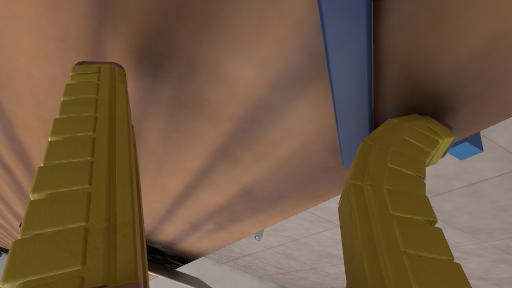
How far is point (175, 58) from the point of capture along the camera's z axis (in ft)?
0.465

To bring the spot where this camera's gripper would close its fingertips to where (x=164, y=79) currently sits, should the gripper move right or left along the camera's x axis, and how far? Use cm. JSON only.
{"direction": "left", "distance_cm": 5.1}

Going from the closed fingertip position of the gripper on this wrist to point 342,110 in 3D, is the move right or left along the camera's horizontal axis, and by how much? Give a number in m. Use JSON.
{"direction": "right", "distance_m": 0.034}

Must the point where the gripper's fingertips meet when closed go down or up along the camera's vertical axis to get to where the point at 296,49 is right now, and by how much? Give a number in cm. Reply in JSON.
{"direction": "up", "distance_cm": 2.8}

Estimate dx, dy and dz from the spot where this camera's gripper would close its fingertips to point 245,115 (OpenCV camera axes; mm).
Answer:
(-8, -5, 17)

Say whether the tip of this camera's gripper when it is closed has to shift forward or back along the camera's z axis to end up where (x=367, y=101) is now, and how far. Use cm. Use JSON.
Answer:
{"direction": "back", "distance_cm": 2.7}

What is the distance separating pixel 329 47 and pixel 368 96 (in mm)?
27

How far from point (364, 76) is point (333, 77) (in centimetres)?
1.1

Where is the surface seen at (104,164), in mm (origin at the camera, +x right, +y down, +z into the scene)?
(-41, 6, 81)

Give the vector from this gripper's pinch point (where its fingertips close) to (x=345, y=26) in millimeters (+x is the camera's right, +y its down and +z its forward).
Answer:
(26, -27, -50)

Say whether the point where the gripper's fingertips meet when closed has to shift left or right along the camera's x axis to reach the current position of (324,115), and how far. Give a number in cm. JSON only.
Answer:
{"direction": "right", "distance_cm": 3.1}

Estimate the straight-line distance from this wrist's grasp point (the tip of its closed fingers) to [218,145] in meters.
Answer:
0.058

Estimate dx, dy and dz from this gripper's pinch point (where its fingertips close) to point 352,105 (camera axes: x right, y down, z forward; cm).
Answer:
(3.7, -0.5, -2.3)

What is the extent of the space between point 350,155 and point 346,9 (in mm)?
79

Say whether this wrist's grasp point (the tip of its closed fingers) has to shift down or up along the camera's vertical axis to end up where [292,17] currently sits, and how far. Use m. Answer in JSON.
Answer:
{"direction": "up", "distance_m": 0.036}

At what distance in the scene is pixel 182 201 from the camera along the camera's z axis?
0.304m

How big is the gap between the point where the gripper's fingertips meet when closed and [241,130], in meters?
0.032

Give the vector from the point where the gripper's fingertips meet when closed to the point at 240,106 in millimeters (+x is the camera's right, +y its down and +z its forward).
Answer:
(-11, -9, 12)

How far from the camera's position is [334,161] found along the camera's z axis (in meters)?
0.177

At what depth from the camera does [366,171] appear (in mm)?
95
